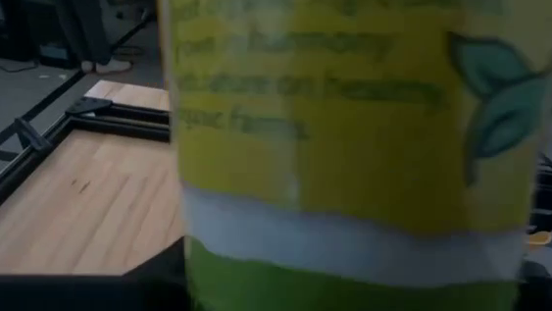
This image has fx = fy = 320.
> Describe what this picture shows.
A blurry close-up of a printed yellow, white and green package with a leaf design fills much of the view, with a wooden surface, black frame bars and a person's lower legs behind it.
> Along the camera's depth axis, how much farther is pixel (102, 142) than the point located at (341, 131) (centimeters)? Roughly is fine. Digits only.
48
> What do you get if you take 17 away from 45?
Taking 17 away from 45 leaves 28.
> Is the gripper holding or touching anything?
A yellow, white and green package is right in front of the gripper, but it isn't clear whether it is being held.
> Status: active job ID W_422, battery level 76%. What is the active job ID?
The active job ID is W_422.
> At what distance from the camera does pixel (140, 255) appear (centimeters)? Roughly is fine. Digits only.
38
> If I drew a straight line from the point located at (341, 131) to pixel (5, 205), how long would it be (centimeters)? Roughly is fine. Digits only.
51
